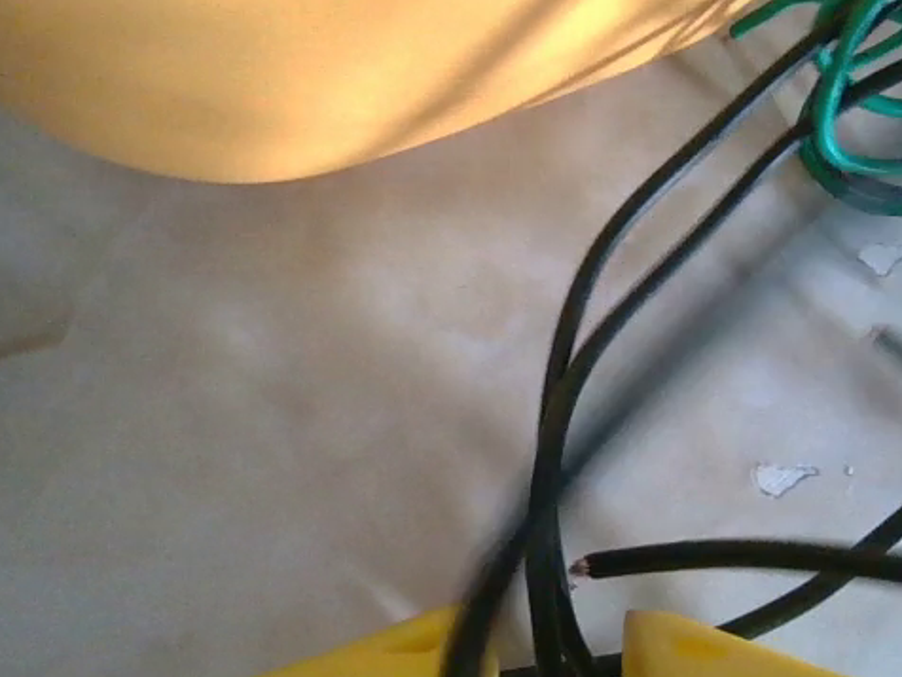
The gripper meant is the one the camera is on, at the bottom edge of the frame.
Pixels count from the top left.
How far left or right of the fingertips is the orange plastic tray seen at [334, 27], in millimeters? 20 millimeters to the left.
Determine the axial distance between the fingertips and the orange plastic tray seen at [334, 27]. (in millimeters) 6 millimeters.
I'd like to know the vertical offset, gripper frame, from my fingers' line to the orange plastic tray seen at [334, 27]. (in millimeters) 71 millimeters up.
